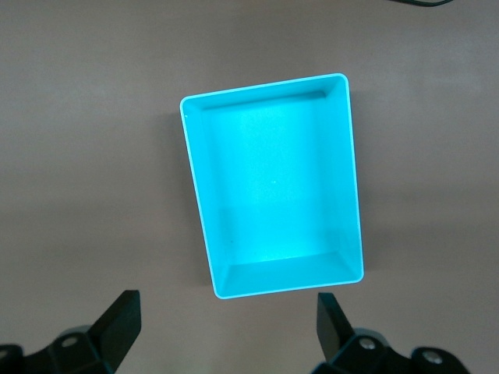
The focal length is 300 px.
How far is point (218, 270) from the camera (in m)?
0.503
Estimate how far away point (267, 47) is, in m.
0.512
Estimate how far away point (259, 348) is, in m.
0.618
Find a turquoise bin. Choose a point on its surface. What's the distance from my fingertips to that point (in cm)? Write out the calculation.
Where the fingertips would meet: at (231, 298), depth ~ 16.4 cm
Turquoise bin: at (273, 269), depth ~ 54.4 cm
Forward = object depth - fingertip depth = 54.4 - 16.4 = 38.0 cm
Right of the fingertips ~ 5.0 cm
Down from the fingertips ~ 8.8 cm
Straight-line distance = sqrt(forward**2 + right**2 + down**2) = sqrt(38.0**2 + 5.0**2 + 8.8**2) = 39.3 cm
